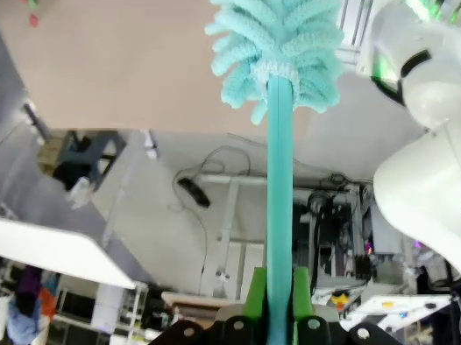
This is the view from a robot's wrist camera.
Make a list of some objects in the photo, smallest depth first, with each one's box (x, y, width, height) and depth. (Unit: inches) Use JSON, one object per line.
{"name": "white plastic bag", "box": [66, 177, 28, 32], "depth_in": 60.6}
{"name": "black power adapter", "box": [177, 177, 33, 31], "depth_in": 91.3}

